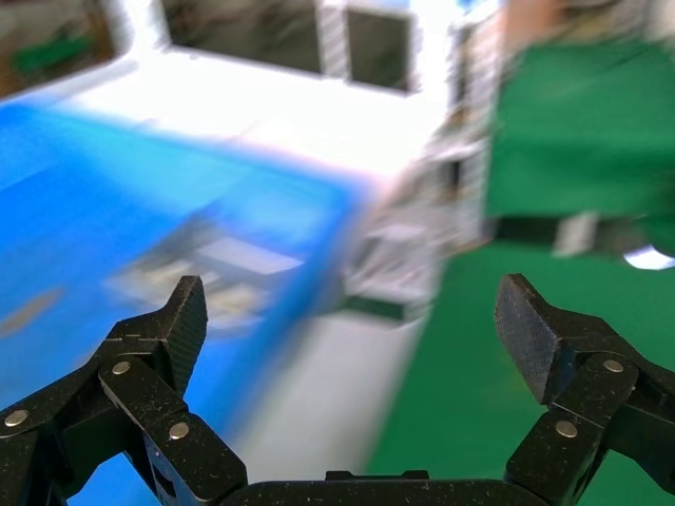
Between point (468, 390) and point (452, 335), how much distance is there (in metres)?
0.086

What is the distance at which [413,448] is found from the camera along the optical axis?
0.481m

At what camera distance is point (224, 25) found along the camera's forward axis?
12.333ft

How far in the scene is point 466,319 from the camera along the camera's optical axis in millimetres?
619

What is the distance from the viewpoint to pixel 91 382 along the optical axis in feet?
0.338

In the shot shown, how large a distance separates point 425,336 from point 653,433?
20.13 inches

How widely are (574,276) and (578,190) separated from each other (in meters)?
0.692

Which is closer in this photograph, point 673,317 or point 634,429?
point 634,429

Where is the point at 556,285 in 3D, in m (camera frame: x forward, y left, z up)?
(0.660, -0.308, -0.046)

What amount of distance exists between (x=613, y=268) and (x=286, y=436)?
0.520m

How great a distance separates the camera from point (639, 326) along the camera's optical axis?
0.589 m

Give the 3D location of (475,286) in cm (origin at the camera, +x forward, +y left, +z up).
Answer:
(67.0, -19.7, -4.8)

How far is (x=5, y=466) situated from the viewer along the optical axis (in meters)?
0.078

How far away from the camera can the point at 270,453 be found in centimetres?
49.6

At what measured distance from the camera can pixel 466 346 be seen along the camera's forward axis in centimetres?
58.5

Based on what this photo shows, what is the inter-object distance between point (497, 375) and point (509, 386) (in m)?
0.019

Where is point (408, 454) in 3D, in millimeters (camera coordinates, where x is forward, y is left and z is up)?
(475, -73, -210)

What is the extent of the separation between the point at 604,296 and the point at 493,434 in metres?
0.280

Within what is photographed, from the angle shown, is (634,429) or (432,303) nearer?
(634,429)

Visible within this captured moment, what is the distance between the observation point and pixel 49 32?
2.633 m
